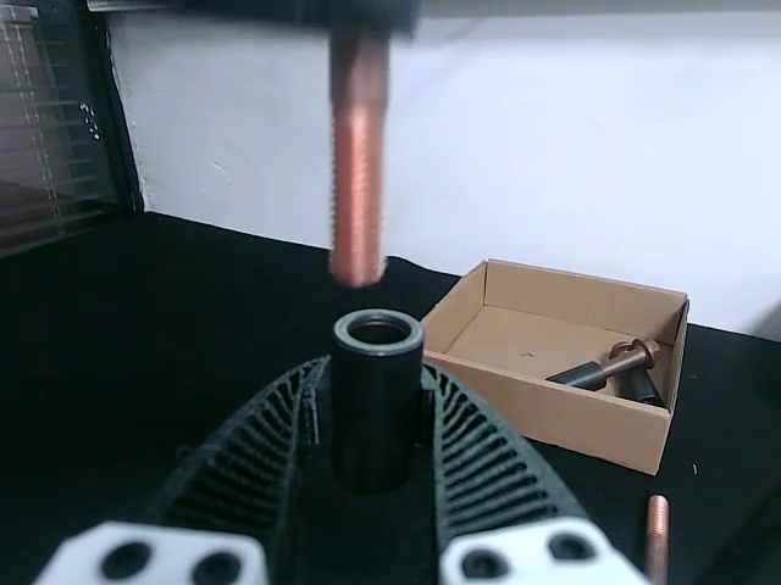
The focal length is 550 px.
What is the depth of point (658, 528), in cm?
24.9
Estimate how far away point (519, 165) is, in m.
0.468
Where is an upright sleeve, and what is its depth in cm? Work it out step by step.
Pixel: (377, 414)
Endpoints: (377, 310), (377, 492)
Size in pixels = 492 − 310 = 182 px
True size ≈ 4.1 cm
Depth = focal length × true size / size in pixels = 550 × 4.1 / 182 = 12.4 cm
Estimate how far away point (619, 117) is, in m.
0.420
